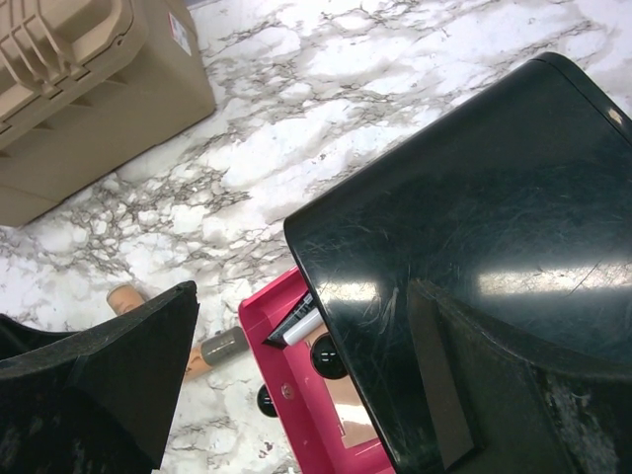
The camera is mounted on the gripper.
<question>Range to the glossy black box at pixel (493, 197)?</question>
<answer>20.4 cm</answer>
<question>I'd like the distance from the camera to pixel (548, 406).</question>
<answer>6.0 cm</answer>
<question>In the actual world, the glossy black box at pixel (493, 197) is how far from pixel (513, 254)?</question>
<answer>3.2 cm</answer>
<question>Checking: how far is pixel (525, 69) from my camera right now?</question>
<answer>21.9 cm</answer>
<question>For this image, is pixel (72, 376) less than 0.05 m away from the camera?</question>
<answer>no</answer>
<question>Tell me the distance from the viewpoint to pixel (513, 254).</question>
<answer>19.4 cm</answer>
